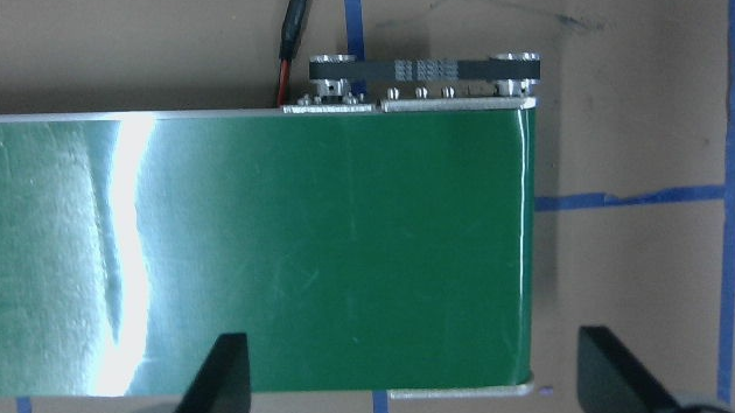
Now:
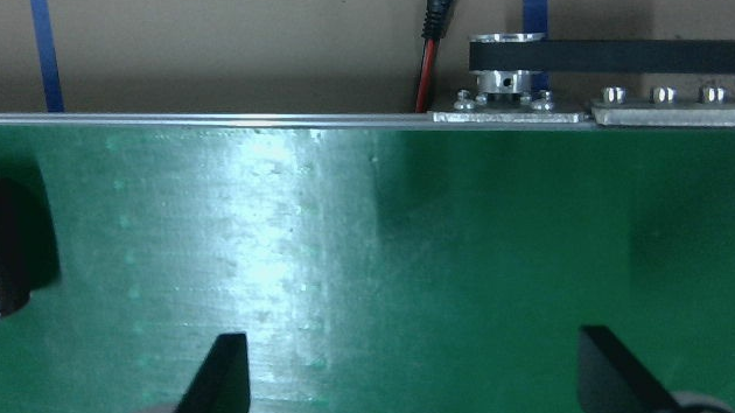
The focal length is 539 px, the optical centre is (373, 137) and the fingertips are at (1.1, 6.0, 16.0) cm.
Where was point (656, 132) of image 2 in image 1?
[414, 114]
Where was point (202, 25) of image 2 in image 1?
[107, 47]
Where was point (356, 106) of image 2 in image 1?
[231, 107]
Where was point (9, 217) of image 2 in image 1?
out of view
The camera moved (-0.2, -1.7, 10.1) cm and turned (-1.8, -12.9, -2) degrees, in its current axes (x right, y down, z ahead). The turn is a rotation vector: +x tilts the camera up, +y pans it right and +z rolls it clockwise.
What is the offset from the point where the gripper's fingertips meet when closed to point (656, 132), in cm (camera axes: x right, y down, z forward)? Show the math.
In image 1: (414, 114)
Lens distortion: small
With the camera's turn undone = (414, 114) rotated by (1.8, 12.9, 2) degrees = (542, 99)
Disparity in x = 542 - 656 = -114 px
Pixels from centre = 542 - 373 = 169 px
Depth = (focal length * move right - pixels from centre * move ahead) / disparity = (539 * (-0.2) - 169 * 10.1) / (-114) = (-107.8 - 1706.9) / (-114) = -1814.7 / (-114) = 15.9 cm
Right of the camera = (x - centre x) * depth / focal length = (656 - 373) * 15.9 / 539 = 8.3 cm
Down from the camera = (y - centre y) * depth / focal length = (132 - 137) * 15.9 / 539 = -0.1 cm
Offset = (right, down, depth) - fingertips = (8.3, -0.1, 15.9) - (1.1, 6.0, 16.0) = (7.2, -6.1, -0.1) cm
Between the fingers? no
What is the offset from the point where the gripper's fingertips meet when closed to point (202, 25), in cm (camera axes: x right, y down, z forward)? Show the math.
In image 1: (107, 47)
Lens distortion: small
With the camera's turn undone = (107, 47) rotated by (1.8, 12.9, 2) degrees = (247, 31)
Disparity in x = 247 - 202 = 45 px
Pixels from centre = 247 - 373 = -126 px
Depth = (focal length * move right - pixels from centre * move ahead) / disparity = (539 * (-0.2) - (-126) * 10.1) / 45 = (-107.8 - (-1272.6)) / 45 = 1164.8 / 45 = 25.9 cm
Right of the camera = (x - centre x) * depth / focal length = (202 - 373) * 25.9 / 539 = -8.2 cm
Down from the camera = (y - centre y) * depth / focal length = (25 - 137) * 25.9 / 539 = -5.4 cm
Offset = (right, down, depth) - fingertips = (-8.2, -5.4, 25.9) - (1.1, 6.0, 16.0) = (-9.3, -11.4, 9.9) cm
Between the fingers? no
